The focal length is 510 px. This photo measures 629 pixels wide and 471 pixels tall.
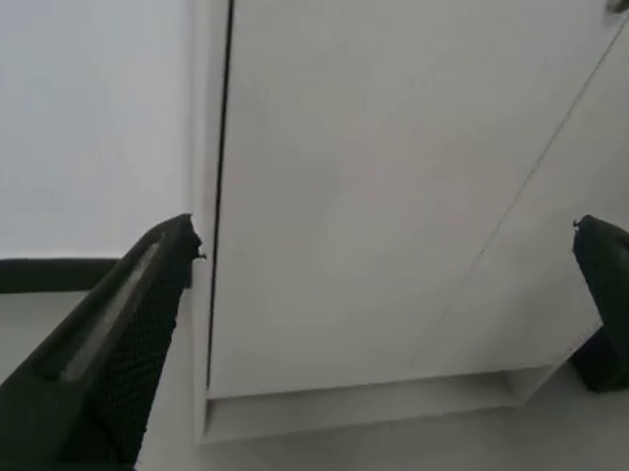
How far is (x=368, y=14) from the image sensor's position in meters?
0.321

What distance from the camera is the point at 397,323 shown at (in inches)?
23.86

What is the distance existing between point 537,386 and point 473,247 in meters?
0.446

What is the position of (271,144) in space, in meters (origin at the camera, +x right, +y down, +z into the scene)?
(-0.031, -0.066, 0.374)

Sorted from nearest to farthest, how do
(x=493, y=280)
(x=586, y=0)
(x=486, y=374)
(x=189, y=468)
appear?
(x=586, y=0)
(x=493, y=280)
(x=189, y=468)
(x=486, y=374)

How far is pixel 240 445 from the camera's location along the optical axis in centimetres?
74.8

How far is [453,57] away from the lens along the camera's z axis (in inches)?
14.10

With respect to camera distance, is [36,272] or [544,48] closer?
[544,48]

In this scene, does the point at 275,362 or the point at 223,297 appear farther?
the point at 275,362

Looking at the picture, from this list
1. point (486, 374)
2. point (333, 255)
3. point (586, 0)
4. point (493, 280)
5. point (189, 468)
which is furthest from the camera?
point (486, 374)

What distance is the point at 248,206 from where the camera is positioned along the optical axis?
0.410m

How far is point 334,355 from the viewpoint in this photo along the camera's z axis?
62.6 cm

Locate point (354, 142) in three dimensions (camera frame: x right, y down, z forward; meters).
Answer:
(0.031, -0.071, 0.391)

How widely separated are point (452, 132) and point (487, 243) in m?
0.167

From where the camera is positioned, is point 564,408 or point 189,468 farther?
point 564,408

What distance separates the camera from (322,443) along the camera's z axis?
0.771 metres

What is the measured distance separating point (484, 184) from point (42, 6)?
49.5cm

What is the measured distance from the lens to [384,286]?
1.769ft

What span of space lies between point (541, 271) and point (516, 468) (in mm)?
408

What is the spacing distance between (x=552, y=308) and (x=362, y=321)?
0.278 metres

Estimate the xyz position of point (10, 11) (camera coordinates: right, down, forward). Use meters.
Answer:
(-0.318, -0.235, 0.556)

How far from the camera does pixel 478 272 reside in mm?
562

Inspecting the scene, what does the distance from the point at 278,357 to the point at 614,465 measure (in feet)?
2.192
